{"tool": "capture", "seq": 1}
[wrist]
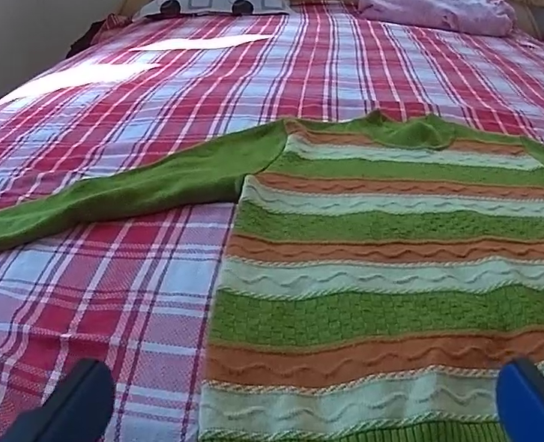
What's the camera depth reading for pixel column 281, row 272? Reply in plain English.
0.370m or so.

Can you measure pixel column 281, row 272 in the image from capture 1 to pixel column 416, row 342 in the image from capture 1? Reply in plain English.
Somewhere around 0.125m.

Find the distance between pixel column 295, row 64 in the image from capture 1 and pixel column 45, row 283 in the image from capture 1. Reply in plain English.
Around 0.736m.

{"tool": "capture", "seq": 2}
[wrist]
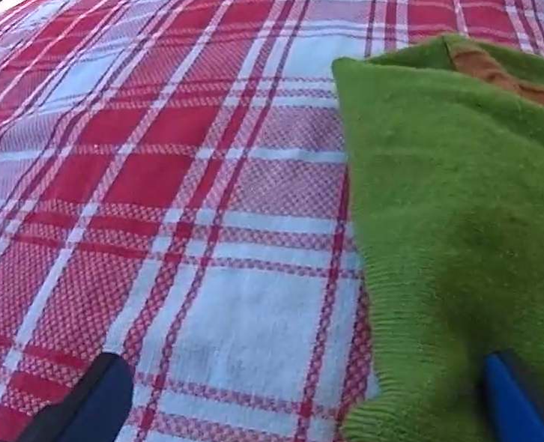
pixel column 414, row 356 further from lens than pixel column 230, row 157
No

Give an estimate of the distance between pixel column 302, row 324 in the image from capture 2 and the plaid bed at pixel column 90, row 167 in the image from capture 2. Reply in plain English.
The distance is about 0.132m.

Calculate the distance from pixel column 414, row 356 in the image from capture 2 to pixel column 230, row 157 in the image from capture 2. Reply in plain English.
About 0.122m.

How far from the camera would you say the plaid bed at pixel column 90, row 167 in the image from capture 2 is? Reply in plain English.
About 0.206m.

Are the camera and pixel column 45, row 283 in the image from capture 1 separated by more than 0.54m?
No

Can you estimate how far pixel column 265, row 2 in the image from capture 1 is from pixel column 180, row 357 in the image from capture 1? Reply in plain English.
About 1.553m.

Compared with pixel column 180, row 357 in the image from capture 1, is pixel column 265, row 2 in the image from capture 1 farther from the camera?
Yes

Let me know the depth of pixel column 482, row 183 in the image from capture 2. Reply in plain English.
Somewhere near 0.126m.

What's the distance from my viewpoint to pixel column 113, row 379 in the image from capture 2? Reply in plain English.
Roughly 0.098m.

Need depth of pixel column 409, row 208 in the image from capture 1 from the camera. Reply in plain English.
Close to 0.441m.

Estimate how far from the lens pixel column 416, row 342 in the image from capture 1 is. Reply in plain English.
That's 0.293m.

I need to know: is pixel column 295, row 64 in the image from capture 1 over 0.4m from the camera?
Yes

